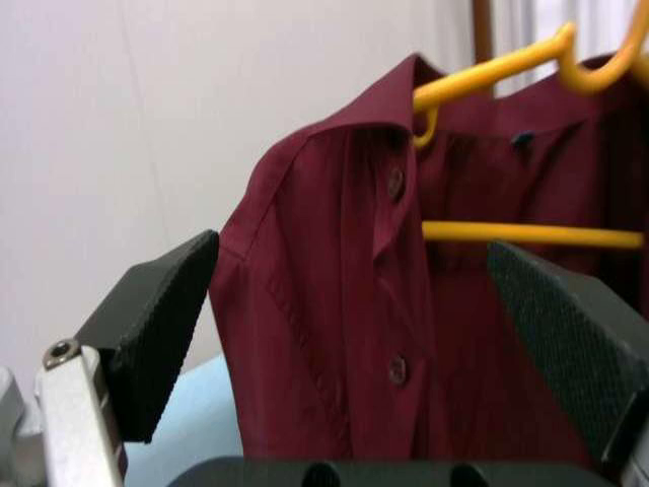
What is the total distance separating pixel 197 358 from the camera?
61.3 cm

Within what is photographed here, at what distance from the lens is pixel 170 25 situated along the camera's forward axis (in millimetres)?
535

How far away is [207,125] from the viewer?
1.908ft

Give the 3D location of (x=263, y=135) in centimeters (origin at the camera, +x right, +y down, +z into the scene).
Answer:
(-11.5, -16.4, 65.2)

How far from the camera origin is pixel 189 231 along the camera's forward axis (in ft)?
1.895

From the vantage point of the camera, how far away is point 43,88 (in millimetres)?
450

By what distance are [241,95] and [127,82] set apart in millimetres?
194

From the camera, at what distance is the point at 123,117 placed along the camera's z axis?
507 millimetres

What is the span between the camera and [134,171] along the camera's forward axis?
521 mm

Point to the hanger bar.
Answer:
(527, 234)

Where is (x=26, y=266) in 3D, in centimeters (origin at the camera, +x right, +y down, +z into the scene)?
(-41.0, 2.1, 45.4)

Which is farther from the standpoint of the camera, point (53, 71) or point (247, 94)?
point (247, 94)

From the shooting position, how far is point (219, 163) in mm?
598

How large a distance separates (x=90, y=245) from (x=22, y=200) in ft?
0.292

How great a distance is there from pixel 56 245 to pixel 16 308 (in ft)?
0.260

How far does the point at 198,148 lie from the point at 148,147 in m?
0.079

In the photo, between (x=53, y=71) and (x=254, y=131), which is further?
(x=254, y=131)
